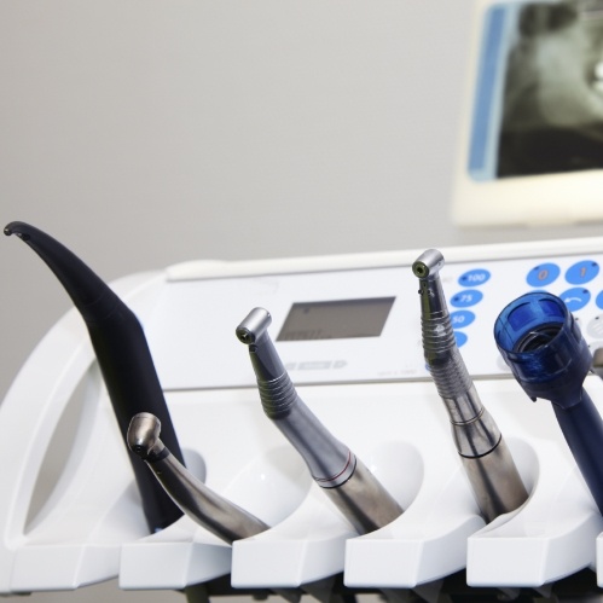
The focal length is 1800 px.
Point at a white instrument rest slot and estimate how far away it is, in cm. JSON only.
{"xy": [419, 533], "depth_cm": 75.8}
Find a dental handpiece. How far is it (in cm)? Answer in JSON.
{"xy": [465, 401], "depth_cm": 73.5}
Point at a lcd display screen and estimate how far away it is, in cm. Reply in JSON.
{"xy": [336, 319], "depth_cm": 92.2}
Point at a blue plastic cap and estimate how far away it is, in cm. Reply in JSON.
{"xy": [544, 348], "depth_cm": 67.1}
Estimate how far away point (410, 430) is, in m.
0.84
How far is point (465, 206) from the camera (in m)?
1.13
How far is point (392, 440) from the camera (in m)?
0.84
